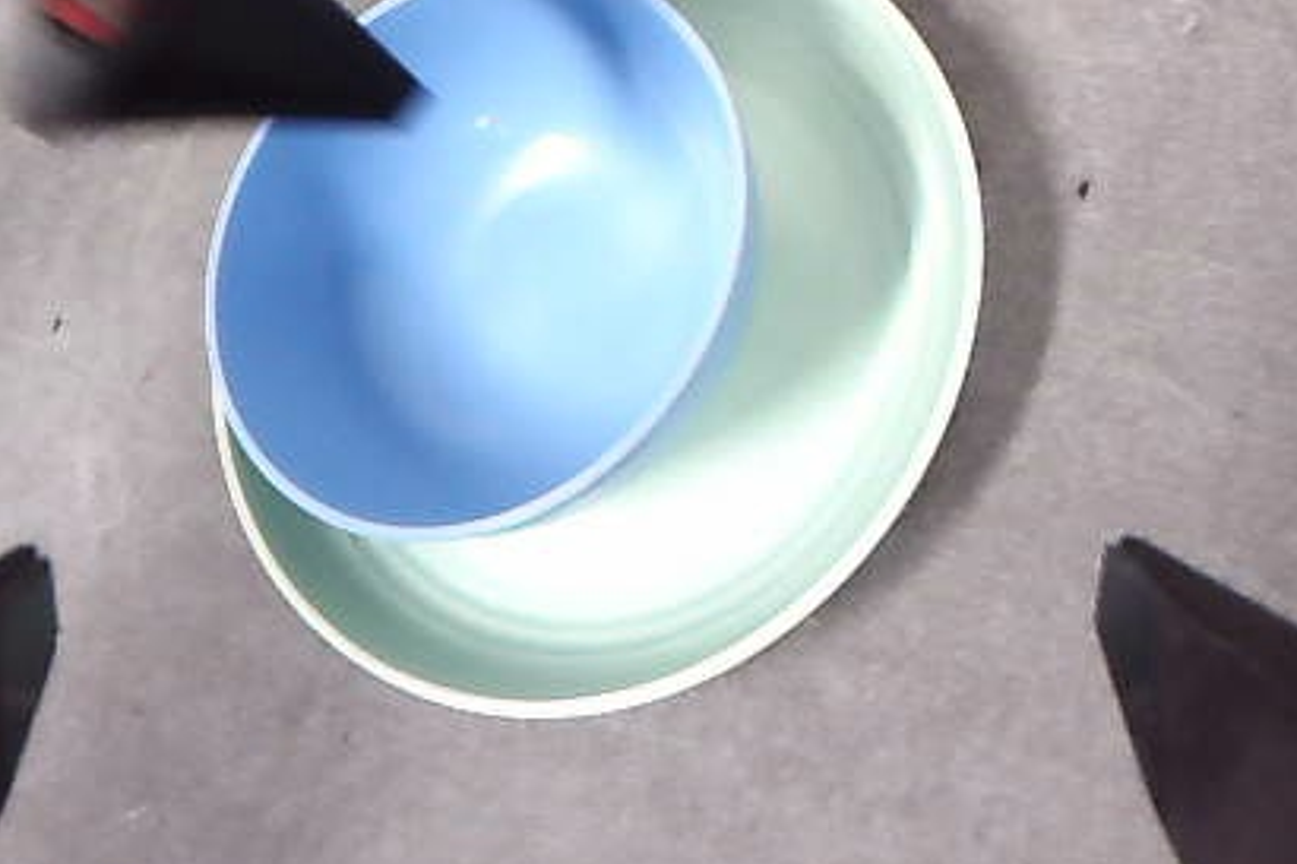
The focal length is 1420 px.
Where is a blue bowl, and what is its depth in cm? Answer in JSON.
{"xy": [469, 295], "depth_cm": 37.6}
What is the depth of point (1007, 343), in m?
0.316
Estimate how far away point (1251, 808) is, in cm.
9.8
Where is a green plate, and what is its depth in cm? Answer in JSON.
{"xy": [653, 583], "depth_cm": 33.0}
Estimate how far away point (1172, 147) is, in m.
0.315
